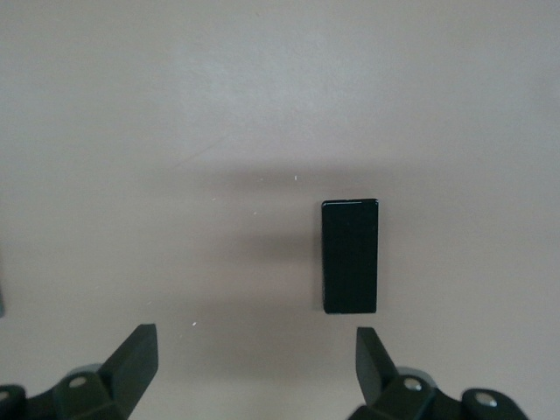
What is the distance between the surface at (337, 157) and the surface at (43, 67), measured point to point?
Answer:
37.0 cm.
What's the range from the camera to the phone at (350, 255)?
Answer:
44.6 cm.
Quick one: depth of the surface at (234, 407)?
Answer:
50.8 cm.
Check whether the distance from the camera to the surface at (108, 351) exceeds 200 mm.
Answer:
Yes.
